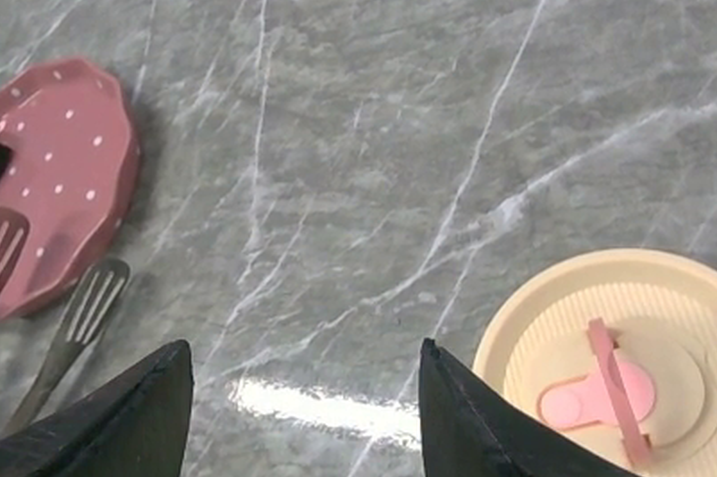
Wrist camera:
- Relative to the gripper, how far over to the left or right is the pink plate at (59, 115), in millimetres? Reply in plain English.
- Taken left-right from the claw, the pink plate at (59, 115) is located 187 mm to the left.
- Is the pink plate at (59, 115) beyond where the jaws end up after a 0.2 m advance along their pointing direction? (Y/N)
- Y
